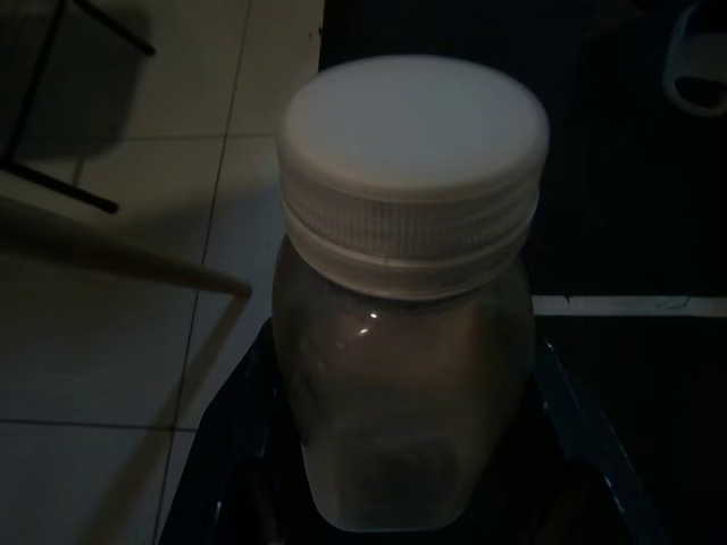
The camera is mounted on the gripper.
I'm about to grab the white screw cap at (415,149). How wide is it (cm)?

Something like 3.4 cm.

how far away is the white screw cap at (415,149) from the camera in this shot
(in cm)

Around 5.5 cm.

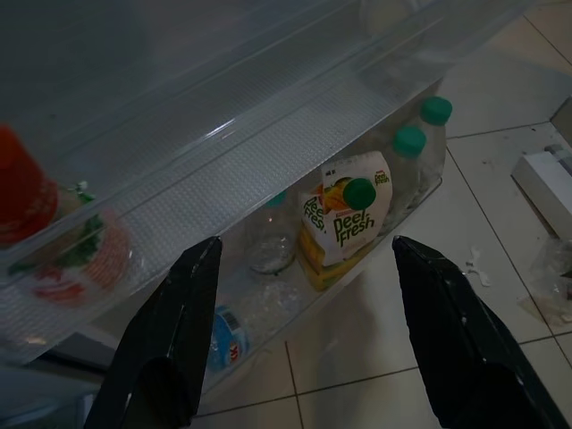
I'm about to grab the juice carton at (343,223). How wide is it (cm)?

Something like 7.4 cm.

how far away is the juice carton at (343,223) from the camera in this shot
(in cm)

Around 31.6 cm.

